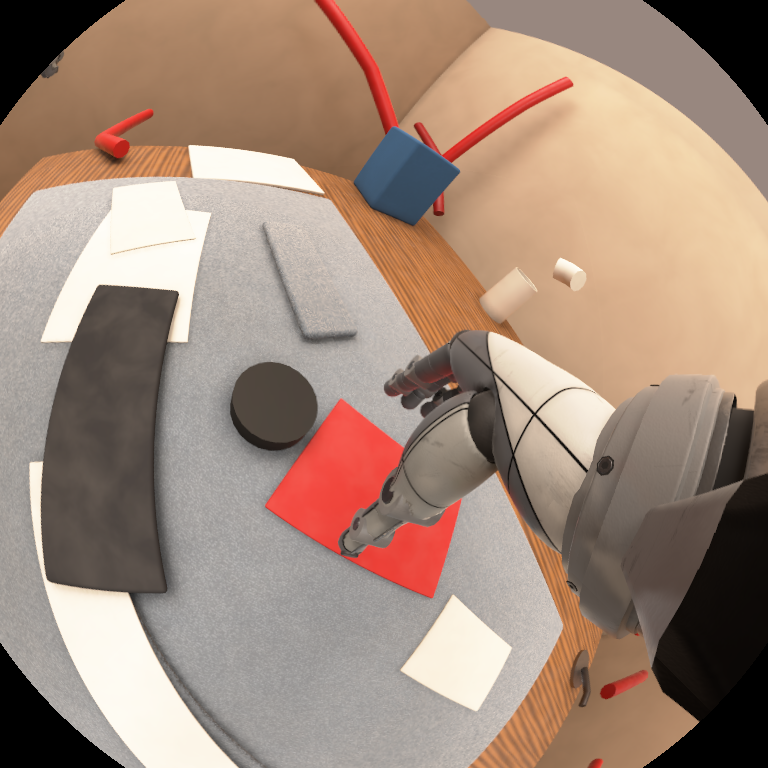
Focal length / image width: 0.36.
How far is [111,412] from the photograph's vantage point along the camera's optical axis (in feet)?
0.53

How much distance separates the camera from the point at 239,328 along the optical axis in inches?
12.01

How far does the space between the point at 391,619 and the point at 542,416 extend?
0.961ft

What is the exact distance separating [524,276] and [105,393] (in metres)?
1.09

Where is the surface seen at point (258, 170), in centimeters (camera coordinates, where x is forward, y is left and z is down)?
(57.4, 35.7, -60.8)

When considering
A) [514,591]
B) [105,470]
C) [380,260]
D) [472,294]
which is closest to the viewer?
[105,470]

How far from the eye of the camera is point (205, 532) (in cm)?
18.2

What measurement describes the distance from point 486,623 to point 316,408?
0.38 metres

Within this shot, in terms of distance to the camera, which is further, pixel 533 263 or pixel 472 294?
pixel 533 263

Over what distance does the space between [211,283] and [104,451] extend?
0.25 metres

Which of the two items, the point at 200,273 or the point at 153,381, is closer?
the point at 153,381

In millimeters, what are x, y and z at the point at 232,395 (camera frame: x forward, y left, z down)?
(238, 144, 11)

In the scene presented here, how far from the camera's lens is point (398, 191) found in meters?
0.80

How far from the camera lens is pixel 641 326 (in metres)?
0.78

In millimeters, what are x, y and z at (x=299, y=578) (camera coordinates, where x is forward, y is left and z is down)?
(205, 78, 179)

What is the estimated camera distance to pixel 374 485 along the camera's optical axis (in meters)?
0.30

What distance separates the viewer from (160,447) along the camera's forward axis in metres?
0.19

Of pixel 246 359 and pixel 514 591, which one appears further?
pixel 514 591

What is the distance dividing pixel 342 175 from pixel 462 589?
2.35 metres

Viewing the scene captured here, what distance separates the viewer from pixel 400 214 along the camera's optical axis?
2.936 ft

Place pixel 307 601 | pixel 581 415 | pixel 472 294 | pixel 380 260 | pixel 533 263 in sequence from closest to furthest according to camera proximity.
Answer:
pixel 581 415, pixel 307 601, pixel 380 260, pixel 472 294, pixel 533 263

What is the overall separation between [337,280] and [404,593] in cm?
47.7

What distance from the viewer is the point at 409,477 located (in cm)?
9.7
